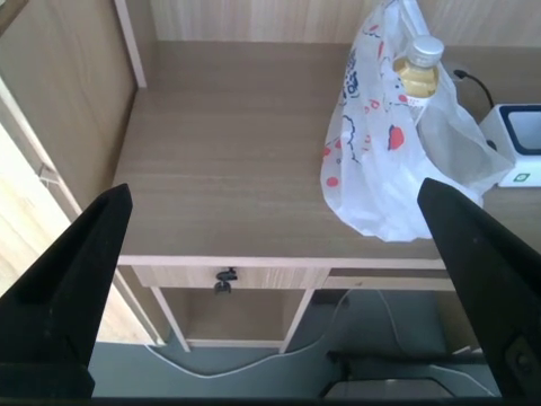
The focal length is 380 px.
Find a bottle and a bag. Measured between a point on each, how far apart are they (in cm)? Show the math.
Bottle: at (415, 67), depth ≈ 45.9 cm
Bag: at (382, 157), depth ≈ 44.8 cm
Gap across the image ≈ 12.2 cm
Depth gap = 45.9 - 44.8 = 1.1 cm
Total distance = √(gap across the image² + depth gap²) = √(12.2² + 1.1²) = 12.2 cm
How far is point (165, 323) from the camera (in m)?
1.06
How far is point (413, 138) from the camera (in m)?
0.41
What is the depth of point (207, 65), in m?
0.70
